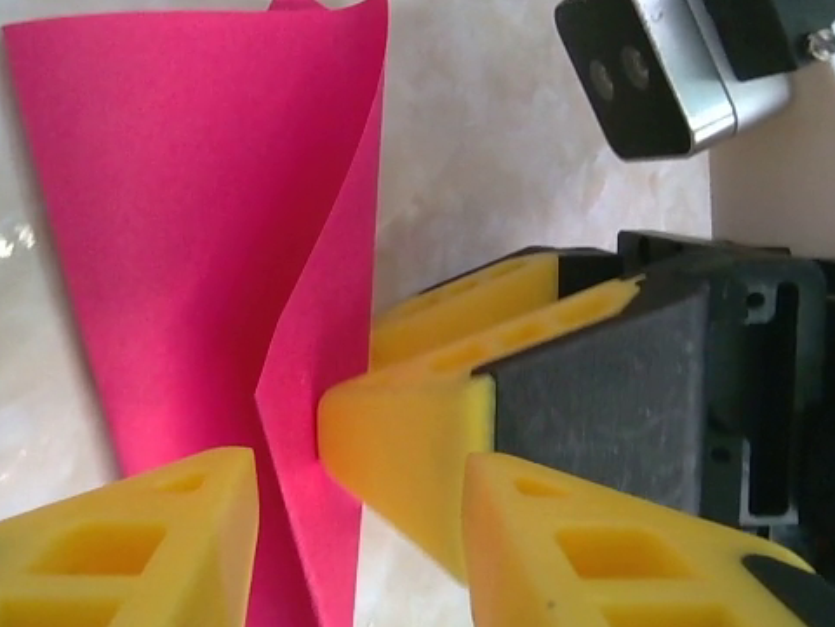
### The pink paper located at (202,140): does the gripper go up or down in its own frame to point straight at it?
up

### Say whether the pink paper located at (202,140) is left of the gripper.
Yes

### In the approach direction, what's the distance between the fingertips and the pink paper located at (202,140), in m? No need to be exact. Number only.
0.06

